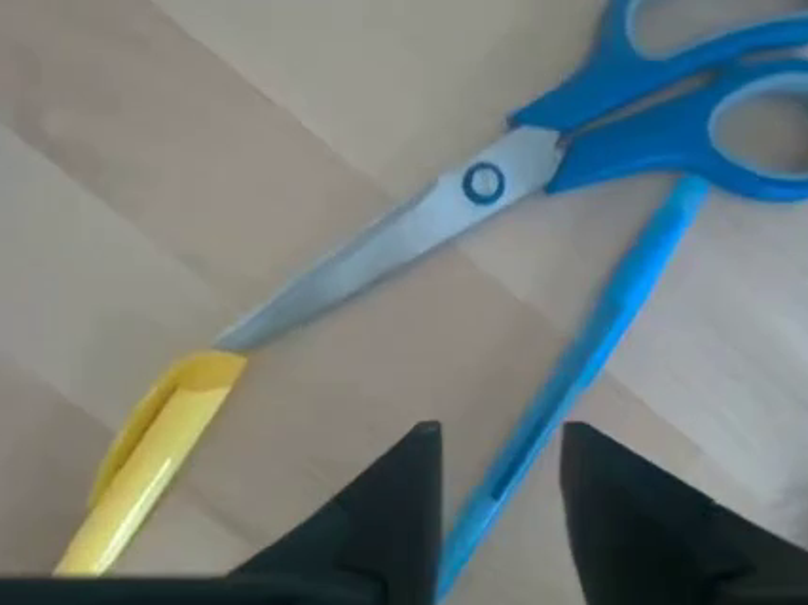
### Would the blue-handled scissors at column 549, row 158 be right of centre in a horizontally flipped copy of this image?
no

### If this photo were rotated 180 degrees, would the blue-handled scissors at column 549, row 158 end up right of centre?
no

